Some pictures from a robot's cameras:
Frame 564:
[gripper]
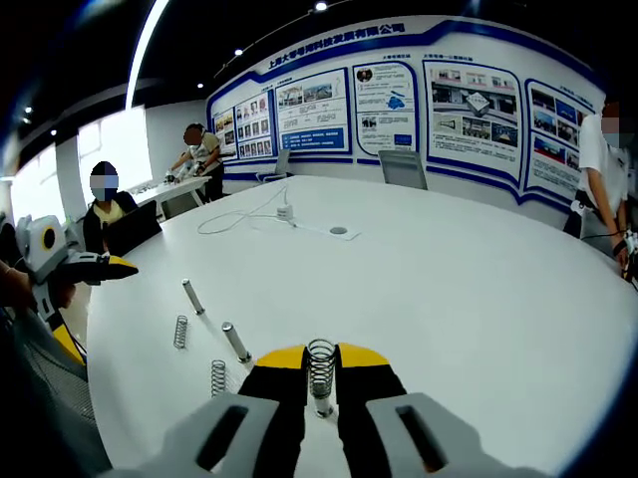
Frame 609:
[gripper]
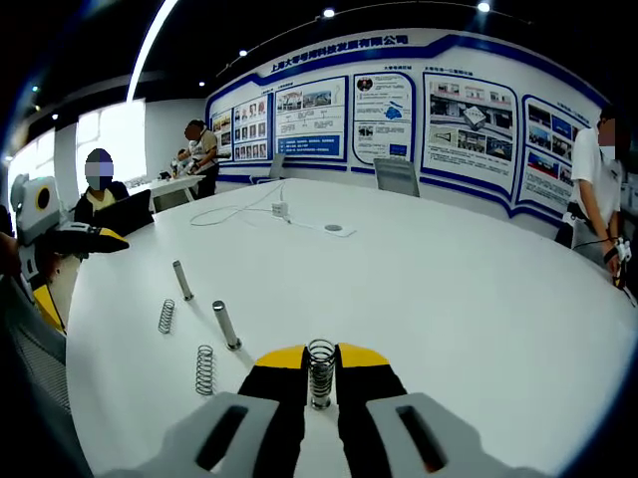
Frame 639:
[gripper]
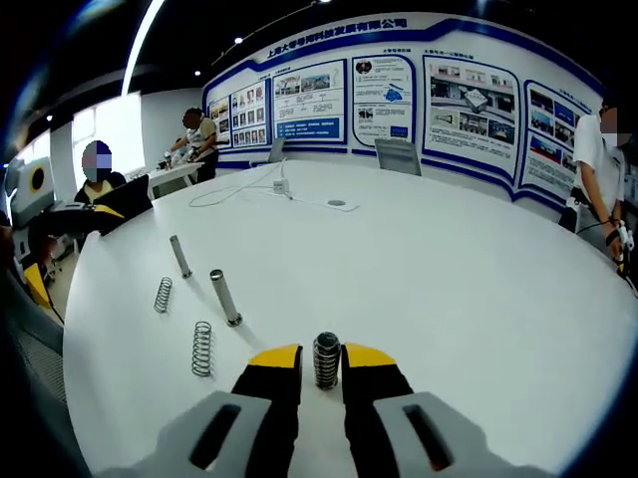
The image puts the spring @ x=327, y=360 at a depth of 10.3 cm.
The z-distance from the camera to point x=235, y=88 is 273.7 cm.
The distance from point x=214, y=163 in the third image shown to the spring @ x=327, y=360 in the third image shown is 293.2 cm.
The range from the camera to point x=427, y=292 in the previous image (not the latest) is 27.0 cm.
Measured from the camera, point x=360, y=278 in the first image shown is 32.6 cm away.
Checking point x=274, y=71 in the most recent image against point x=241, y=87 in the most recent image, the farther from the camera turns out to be point x=241, y=87 in the most recent image.
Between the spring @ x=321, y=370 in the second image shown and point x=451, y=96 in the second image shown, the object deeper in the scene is point x=451, y=96 in the second image shown.
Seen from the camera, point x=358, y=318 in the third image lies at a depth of 18.5 cm.
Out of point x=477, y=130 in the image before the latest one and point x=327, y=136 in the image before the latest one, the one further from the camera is point x=327, y=136 in the image before the latest one.
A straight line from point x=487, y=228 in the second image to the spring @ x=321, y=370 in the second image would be 72.7 cm long.
